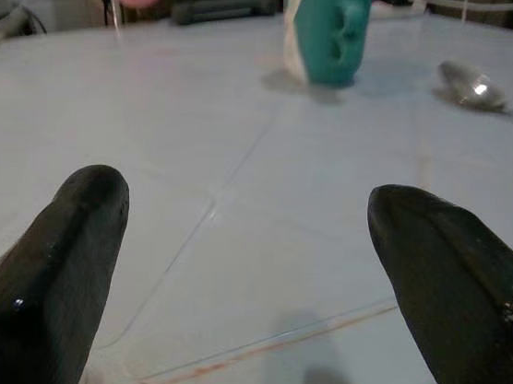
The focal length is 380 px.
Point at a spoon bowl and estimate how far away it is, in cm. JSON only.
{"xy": [471, 87], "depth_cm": 30.7}
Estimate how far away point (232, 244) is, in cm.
18.7
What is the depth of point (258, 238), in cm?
19.0
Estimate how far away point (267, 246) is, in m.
0.185
